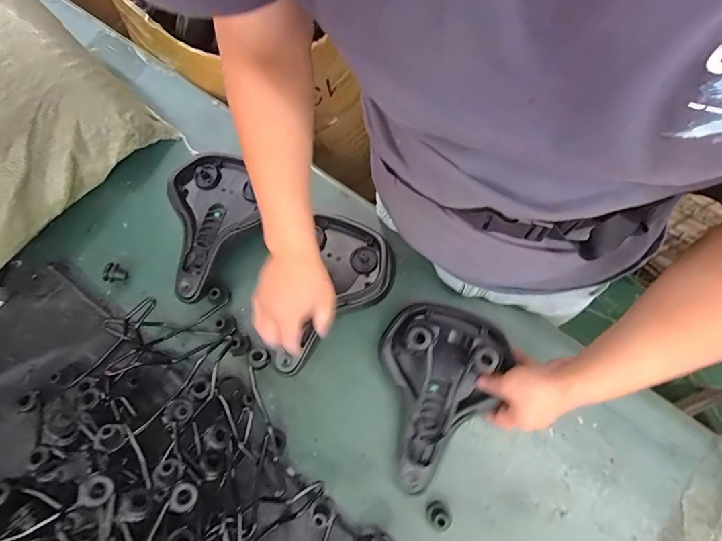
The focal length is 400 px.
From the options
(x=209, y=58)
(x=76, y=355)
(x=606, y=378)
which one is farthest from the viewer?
(x=209, y=58)

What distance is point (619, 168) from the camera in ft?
0.777

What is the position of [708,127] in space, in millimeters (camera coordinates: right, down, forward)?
(165, -68, 185)

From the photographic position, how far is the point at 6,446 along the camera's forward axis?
0.626 m

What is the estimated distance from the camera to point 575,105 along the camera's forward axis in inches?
8.06

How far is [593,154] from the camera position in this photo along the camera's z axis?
23.2 cm

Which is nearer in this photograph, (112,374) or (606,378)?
(606,378)

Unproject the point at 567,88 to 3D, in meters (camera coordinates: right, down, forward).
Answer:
(0.104, -0.092, 0.198)

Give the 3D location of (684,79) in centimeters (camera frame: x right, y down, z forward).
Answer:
(14.0, -8.3, 16.8)

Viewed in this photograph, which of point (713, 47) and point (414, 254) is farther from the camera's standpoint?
point (414, 254)

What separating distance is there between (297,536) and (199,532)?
0.411 ft

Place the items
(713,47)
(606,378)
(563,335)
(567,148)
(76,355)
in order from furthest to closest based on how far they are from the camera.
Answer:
(76,355) > (563,335) > (606,378) > (567,148) > (713,47)

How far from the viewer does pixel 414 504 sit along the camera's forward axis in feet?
1.915

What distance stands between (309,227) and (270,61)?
18.6 centimetres

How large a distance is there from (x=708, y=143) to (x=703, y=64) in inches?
1.98

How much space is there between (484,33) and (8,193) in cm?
74.3

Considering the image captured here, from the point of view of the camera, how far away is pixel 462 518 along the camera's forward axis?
572 millimetres

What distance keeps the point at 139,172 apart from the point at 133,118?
99 mm

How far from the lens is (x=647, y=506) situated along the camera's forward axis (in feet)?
1.804

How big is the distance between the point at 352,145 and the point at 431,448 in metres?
0.763

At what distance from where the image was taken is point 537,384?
45.6 centimetres

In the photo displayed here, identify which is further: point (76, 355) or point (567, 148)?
point (76, 355)

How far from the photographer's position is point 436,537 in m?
0.566
